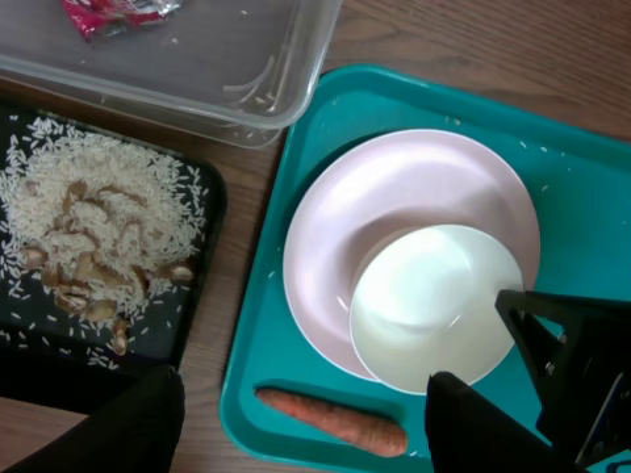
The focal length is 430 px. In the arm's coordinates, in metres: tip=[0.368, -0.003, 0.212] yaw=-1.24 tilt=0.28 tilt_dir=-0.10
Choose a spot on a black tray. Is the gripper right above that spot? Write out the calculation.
Black tray: pixel (40, 375)
Spot straight below the gripper: (270, 225)
Error right in the image: about -0.169 m
Error up in the image: about -0.111 m
Image right, in the arm's axes = (cos(yaw), sin(yaw)) = (cos(-1.24), sin(-1.24)) = (0.325, -0.946)
Image up, in the arm's axes = (-sin(yaw), cos(yaw)) = (0.946, 0.325)
Move = error right * image right + error up * image up = -0.169 * (0.325, -0.946) + (-0.111) * (0.946, 0.325) = (-0.160, 0.124) m
Target = tip + move = (0.368, -0.003) + (-0.160, 0.124) = (0.208, 0.121) m
Length of the move = sqrt((-0.160)^2 + 0.124^2) = 0.202 m
Lined up (within 0.02 m)? 0.202 >= 0.02, so no
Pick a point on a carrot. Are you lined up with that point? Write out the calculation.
Carrot: pixel (362, 428)
Spot straight below the gripper: (270, 225)
Error right in the image: about 0.068 m
Error up in the image: about -0.158 m
Image right, in the arm's axes = (cos(yaw), sin(yaw)) = (cos(-1.24), sin(-1.24)) = (0.325, -0.946)
Image up, in the arm's axes = (-sin(yaw), cos(yaw)) = (0.946, 0.325)
Move = error right * image right + error up * image up = 0.068 * (0.325, -0.946) + (-0.158) * (0.946, 0.325) = (-0.127, -0.116) m
Target = tip + move = (0.368, -0.003) + (-0.127, -0.116) = (0.241, -0.119) m
Length of the move = sqrt((-0.127)^2 + (-0.116)^2) = 0.172 m
Lined up (within 0.02 m)? 0.172 >= 0.02, so no
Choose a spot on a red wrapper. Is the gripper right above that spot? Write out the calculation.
Red wrapper: pixel (96, 25)
Spot straight below the gripper: (270, 225)
Error right in the image: about -0.090 m
Error up in the image: about 0.114 m
Image right, in the arm's axes = (cos(yaw), sin(yaw)) = (cos(-1.24), sin(-1.24)) = (0.325, -0.946)
Image up, in the arm's axes = (-sin(yaw), cos(yaw)) = (0.946, 0.325)
Move = error right * image right + error up * image up = -0.090 * (0.325, -0.946) + 0.114 * (0.946, 0.325) = (0.079, 0.122) m
Target = tip + move = (0.368, -0.003) + (0.079, 0.122) = (0.447, 0.119) m
Length of the move = sqrt(0.079^2 + 0.122^2) = 0.145 m
Lined up (within 0.02 m)? 0.145 >= 0.02, so no
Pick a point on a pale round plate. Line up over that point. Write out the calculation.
Pale round plate: pixel (420, 178)
Spot straight below the gripper: (270, 225)
Error right in the image: about 0.104 m
Error up in the image: about 0.033 m
Image right, in the arm's axes = (cos(yaw), sin(yaw)) = (cos(-1.24), sin(-1.24)) = (0.325, -0.946)
Image up, in the arm's axes = (-sin(yaw), cos(yaw)) = (0.946, 0.325)
Move = error right * image right + error up * image up = 0.104 * (0.325, -0.946) + 0.033 * (0.946, 0.325) = (0.065, -0.088) m
Target = tip + move = (0.368, -0.003) + (0.065, -0.088) = (0.433, -0.091) m
Length of the move = sqrt(0.065^2 + (-0.088)^2) = 0.109 m
Lined up before moving (within 0.02 m)? 0.109 >= 0.02, so no
